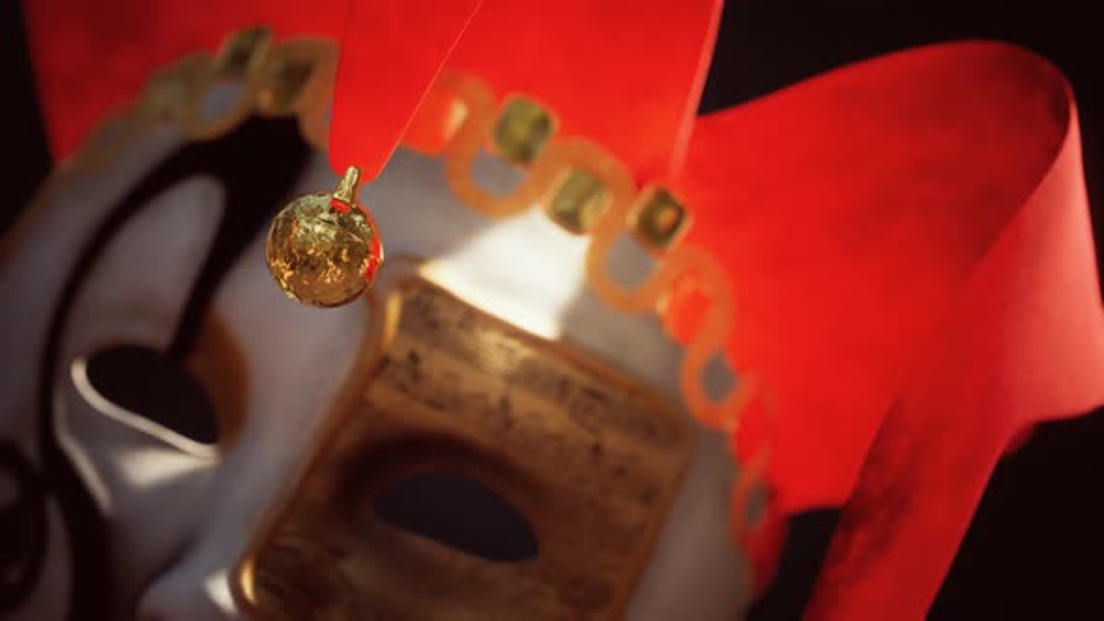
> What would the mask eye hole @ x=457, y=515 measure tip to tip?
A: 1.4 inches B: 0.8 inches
A
